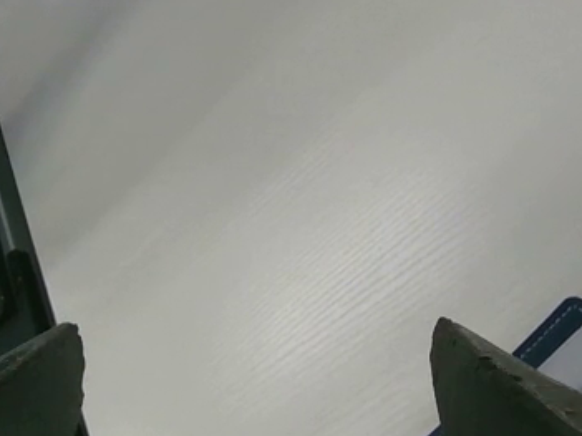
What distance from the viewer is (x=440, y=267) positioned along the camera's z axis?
0.279 meters

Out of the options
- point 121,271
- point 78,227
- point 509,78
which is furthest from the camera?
point 78,227

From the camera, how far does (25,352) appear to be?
0.116 metres

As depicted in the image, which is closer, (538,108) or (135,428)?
(538,108)

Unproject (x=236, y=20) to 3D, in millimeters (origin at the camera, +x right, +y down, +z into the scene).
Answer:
(-34, -120, 403)

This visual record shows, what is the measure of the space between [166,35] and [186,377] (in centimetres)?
22.9

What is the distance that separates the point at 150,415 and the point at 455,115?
214 millimetres

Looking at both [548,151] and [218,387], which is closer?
[548,151]

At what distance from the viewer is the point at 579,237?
0.254m

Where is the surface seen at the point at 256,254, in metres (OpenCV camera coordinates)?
(-0.018, 0.019, 0.333)

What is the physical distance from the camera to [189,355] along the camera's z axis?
0.333 meters

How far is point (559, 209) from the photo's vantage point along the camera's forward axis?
0.262m

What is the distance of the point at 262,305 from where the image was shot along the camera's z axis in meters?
0.320

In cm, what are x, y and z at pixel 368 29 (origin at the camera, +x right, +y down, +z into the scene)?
(4.1, -9.8, 34.6)

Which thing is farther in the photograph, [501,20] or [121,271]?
[121,271]

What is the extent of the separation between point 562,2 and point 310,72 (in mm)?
128

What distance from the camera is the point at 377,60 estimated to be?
0.336 meters

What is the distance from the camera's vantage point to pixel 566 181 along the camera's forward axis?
26.5 centimetres

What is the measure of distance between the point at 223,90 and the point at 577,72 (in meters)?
0.195

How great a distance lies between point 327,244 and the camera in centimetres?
31.3

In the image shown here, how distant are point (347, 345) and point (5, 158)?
333 mm

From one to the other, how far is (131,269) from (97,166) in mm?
87

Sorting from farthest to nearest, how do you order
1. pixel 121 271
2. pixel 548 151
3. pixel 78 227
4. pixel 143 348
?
pixel 78 227 > pixel 121 271 > pixel 143 348 > pixel 548 151
